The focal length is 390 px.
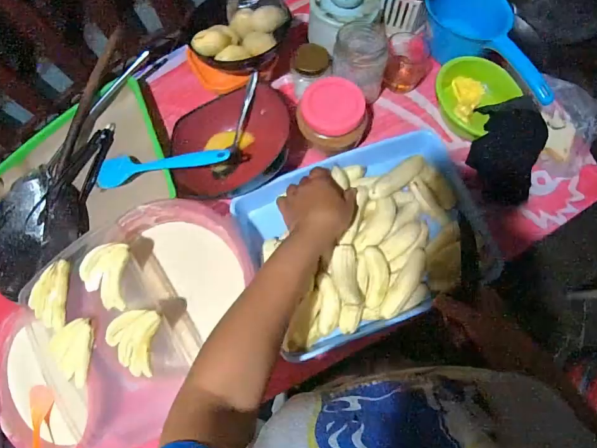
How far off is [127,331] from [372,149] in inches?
16.50

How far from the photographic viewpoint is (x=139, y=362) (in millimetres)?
432

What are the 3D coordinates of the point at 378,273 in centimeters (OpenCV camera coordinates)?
(10.0, 6.1, 48.1)

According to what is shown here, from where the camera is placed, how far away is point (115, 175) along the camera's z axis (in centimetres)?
58.7

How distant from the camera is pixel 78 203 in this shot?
1.951 ft

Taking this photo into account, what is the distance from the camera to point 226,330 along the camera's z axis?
323mm

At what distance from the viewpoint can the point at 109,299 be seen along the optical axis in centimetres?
45.9

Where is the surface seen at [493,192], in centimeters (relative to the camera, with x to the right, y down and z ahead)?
(28.9, -5.6, 53.3)

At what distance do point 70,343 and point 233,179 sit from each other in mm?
333

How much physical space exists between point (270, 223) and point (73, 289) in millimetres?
302

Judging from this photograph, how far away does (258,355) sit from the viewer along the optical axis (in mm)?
320

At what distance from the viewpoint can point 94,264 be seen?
1.528 ft

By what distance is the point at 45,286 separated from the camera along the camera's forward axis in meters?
0.47

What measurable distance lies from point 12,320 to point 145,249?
27.6 cm

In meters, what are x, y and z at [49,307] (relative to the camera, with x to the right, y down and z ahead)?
(-0.350, 0.101, 0.456)

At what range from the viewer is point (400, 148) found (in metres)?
0.57
